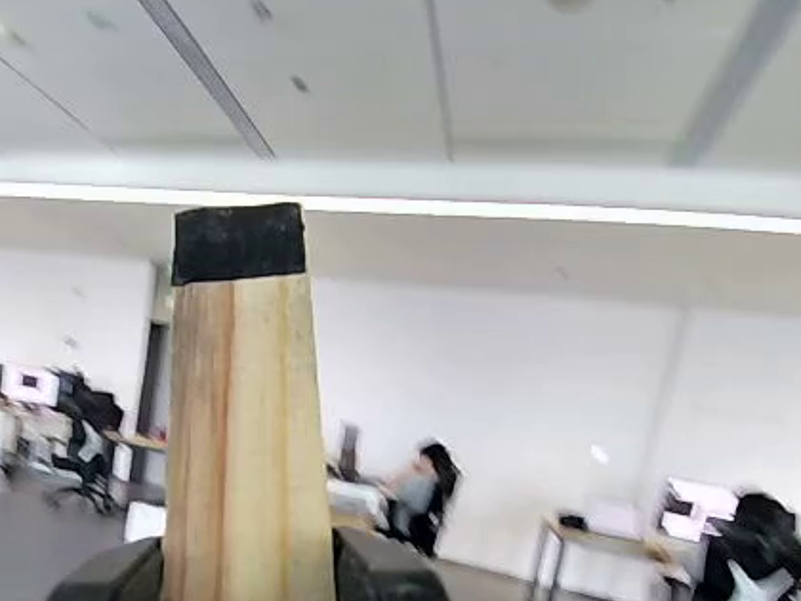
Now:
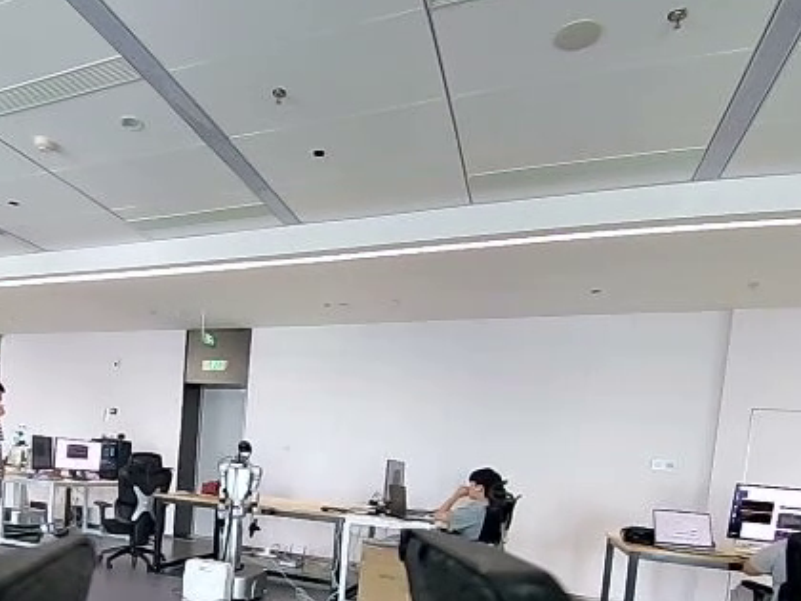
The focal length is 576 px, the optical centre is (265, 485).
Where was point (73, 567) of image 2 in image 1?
on the gripper
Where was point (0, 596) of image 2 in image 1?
on the gripper
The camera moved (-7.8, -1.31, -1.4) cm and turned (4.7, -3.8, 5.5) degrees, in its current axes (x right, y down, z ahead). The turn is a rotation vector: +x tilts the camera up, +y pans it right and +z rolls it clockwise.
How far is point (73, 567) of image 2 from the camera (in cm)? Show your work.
Same point in image 1: it moves with the camera, so can't triangulate
Estimated depth ≈ 8.9 cm
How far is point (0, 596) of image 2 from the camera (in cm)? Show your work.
Same point in image 1: it moves with the camera, so can't triangulate
Estimated depth ≈ 6.8 cm
